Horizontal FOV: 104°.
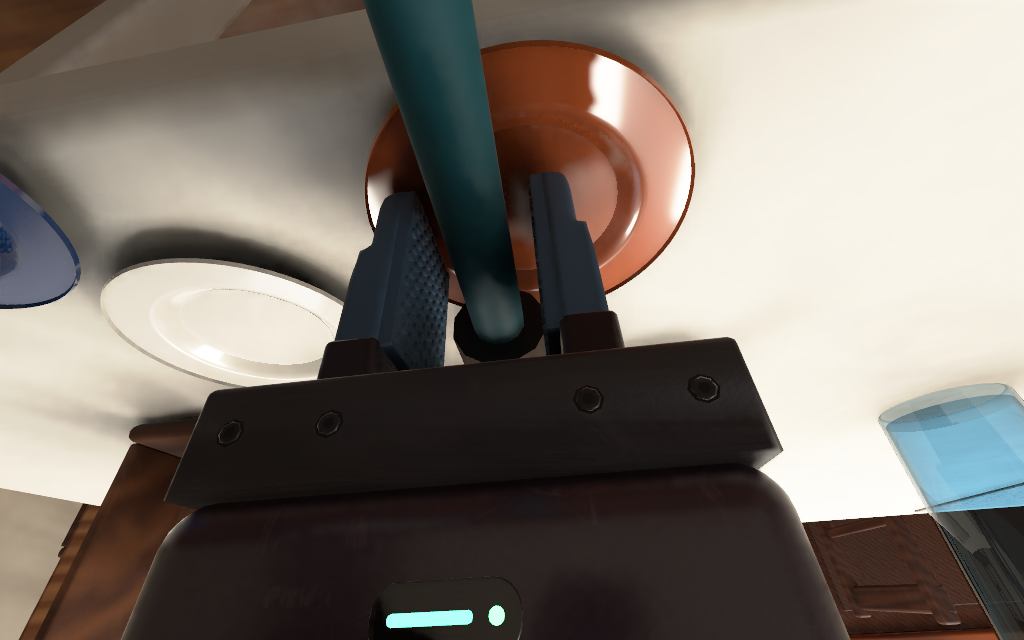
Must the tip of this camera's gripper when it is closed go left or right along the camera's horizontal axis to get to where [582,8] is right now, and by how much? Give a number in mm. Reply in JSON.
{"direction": "right", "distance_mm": 25}

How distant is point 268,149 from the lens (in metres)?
0.11

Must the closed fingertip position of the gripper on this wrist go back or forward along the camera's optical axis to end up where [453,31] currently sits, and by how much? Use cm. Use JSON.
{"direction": "back", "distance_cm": 6.2}

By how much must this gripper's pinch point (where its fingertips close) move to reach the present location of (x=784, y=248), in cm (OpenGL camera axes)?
(11.7, 0.0, -3.0)

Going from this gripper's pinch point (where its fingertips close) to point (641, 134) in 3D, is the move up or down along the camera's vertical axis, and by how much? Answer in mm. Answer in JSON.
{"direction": "up", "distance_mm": 20}

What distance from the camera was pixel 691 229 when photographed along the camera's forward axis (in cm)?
14.7

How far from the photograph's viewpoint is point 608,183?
0.403 ft

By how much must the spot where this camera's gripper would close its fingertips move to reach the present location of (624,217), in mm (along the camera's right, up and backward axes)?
(46, 5, -3)

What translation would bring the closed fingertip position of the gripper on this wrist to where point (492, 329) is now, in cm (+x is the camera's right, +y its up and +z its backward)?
(0.3, -3.1, -0.2)

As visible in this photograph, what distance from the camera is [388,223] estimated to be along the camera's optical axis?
4.16 inches

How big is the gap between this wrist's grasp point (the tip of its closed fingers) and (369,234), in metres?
0.04

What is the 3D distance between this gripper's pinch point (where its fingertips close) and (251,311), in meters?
0.11

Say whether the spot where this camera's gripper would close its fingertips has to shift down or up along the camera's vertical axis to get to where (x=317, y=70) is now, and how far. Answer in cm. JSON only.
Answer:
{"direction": "up", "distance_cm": 3.5}

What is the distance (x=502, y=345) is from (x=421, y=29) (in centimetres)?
9.2

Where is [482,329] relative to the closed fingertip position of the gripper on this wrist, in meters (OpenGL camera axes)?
(-0.001, -0.031, -0.004)

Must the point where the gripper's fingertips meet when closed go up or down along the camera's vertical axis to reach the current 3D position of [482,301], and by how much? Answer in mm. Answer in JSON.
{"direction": "down", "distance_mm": 23}

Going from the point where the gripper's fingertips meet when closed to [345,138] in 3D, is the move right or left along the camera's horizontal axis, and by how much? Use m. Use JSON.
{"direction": "left", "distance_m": 0.038}

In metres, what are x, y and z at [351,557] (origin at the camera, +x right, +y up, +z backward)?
(-0.022, -0.032, -0.054)
